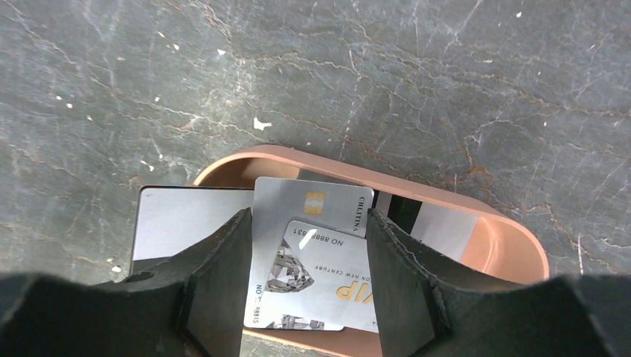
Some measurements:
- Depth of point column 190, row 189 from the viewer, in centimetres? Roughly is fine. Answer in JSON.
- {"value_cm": 15}
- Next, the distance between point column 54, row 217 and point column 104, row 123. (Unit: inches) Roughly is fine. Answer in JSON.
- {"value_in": 3}
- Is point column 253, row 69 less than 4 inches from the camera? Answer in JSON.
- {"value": false}
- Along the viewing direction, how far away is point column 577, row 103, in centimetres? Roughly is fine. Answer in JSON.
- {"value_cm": 18}
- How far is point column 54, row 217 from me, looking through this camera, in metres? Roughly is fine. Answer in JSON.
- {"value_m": 0.21}
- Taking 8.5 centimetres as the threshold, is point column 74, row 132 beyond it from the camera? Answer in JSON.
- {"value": true}
